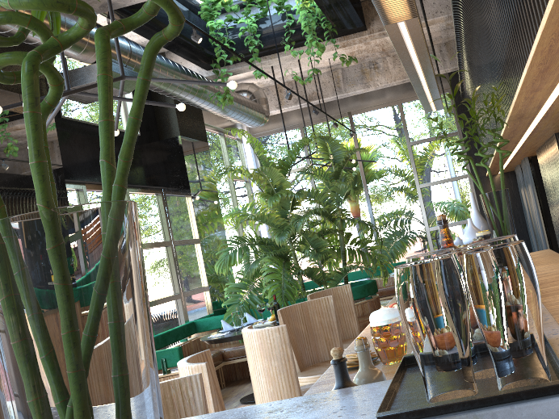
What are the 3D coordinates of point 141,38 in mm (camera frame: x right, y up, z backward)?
(-1716, 2148, -9126)

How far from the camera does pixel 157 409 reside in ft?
3.01

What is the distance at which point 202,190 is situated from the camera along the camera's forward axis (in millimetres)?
10136

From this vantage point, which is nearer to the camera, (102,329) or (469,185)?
(102,329)

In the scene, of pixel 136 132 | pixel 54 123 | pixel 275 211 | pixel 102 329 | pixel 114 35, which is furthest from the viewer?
pixel 275 211

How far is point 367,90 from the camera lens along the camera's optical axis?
12.6 metres

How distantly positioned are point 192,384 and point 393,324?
0.76 m

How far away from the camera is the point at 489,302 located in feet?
3.28

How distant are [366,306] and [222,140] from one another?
4.79m

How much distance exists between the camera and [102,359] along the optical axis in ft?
2.83

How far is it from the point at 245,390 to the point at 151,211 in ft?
8.51

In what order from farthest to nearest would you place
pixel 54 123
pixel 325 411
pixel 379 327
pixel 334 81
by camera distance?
pixel 334 81 > pixel 54 123 > pixel 379 327 > pixel 325 411

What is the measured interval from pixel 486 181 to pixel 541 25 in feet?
34.7

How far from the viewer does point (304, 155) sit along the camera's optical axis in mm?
13686

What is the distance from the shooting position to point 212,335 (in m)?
7.82

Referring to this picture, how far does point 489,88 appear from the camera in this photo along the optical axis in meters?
6.35

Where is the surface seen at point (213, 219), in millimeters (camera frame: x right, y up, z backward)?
(-914, -129, -10326)

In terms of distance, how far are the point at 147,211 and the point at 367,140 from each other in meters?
5.34

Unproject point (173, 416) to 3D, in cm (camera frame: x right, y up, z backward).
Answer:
(-35, -70, -255)

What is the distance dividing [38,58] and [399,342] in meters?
1.65

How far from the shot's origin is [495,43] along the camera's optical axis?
470 cm

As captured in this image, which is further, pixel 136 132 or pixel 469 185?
pixel 469 185

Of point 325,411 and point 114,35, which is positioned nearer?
point 114,35
